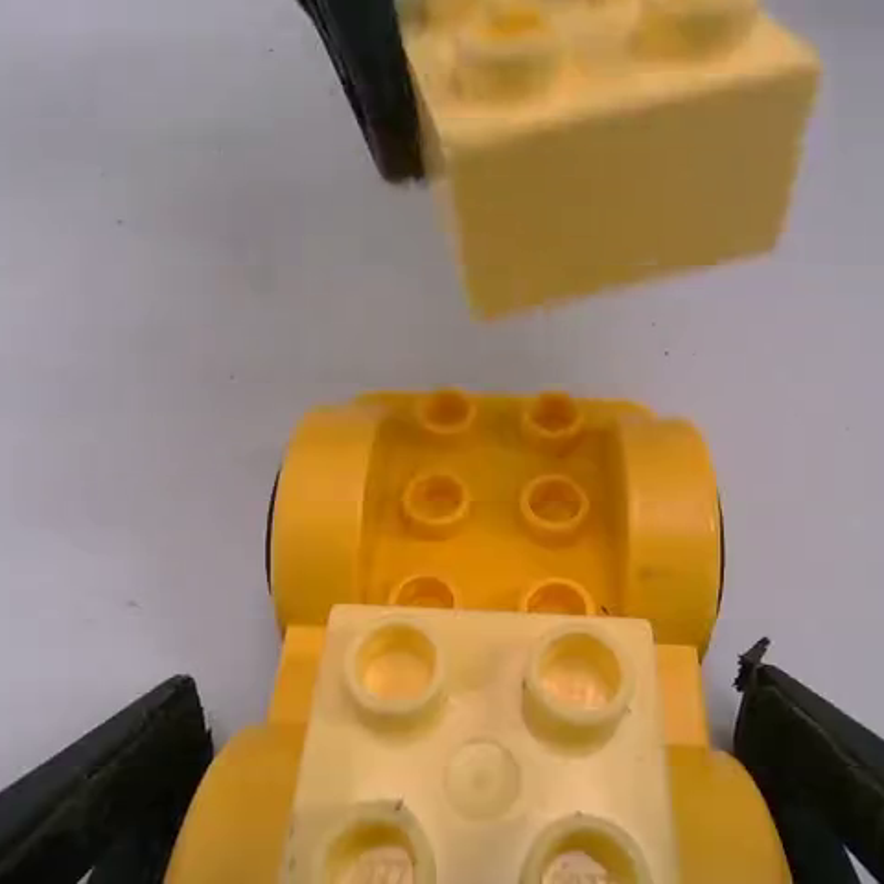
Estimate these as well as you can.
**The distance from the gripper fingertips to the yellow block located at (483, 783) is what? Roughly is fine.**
~3 centimeters

